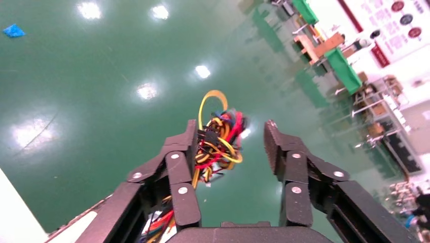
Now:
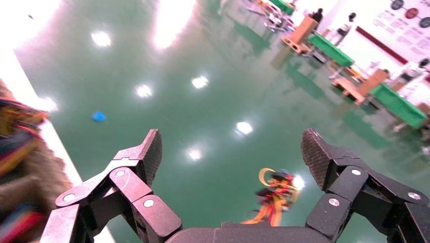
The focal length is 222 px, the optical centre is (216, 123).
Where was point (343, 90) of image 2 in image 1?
[302, 48]
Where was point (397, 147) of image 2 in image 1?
[332, 108]
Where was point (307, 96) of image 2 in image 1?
[267, 48]
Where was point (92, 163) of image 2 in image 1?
[9, 90]
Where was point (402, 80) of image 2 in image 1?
[353, 48]
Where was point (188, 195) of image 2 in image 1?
[130, 135]
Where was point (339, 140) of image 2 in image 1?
[287, 96]
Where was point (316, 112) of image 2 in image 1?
[273, 66]
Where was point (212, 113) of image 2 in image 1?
[166, 50]
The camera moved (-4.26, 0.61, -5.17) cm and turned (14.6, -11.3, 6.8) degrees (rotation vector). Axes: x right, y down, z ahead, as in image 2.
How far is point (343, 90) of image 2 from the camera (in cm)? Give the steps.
In image 1: (302, 48)
Lens distortion: small
Corrected for the turn = (302, 48) rotated by (-14.6, 11.3, -6.8) degrees = (343, 91)
Disparity in y = 91 - 90 = 1 px, too small to triangulate
Depth by eye ≈ 549.7 cm
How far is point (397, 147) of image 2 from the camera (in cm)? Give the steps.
In image 1: (332, 108)
Lens distortion: small
Corrected for the turn = (332, 108) rotated by (-14.6, 11.3, -6.8) degrees = (397, 148)
Disparity in y = 148 - 147 = 1 px, too small to triangulate
Depth by eye ≈ 473.2 cm
